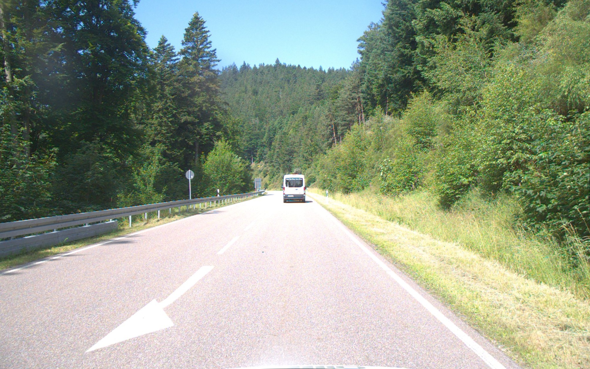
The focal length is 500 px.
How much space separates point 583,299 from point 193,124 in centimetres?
7594

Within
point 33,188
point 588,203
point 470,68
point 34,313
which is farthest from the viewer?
point 470,68

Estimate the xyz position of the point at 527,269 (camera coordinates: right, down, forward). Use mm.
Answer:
(4126, 1520, 8977)

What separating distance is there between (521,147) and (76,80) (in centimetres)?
3643

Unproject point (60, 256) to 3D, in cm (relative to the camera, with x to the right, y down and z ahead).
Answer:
(-526, 159, 1094)

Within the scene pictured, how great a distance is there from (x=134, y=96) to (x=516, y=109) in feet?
105

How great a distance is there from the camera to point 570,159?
30.4 ft

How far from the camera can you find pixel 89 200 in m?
23.0

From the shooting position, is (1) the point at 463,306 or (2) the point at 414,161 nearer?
(1) the point at 463,306

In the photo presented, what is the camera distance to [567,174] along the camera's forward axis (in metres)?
9.08

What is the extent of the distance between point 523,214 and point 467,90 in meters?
14.5

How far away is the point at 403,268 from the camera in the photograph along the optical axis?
9485 millimetres

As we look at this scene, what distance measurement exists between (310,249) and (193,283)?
4.79 m

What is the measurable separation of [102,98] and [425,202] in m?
30.1

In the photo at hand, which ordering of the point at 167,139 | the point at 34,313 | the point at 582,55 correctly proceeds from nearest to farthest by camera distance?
the point at 34,313 → the point at 582,55 → the point at 167,139

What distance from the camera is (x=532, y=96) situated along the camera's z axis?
1464 cm

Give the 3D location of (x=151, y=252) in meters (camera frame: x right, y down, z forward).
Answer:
(-3.47, 1.58, 11.58)

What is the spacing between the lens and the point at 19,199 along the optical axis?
16672mm

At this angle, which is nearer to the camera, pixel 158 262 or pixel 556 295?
pixel 556 295

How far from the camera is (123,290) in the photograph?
738 centimetres

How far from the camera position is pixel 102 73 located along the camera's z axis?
3997cm

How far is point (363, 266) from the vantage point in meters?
9.60

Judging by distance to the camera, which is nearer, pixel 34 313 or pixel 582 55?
pixel 34 313
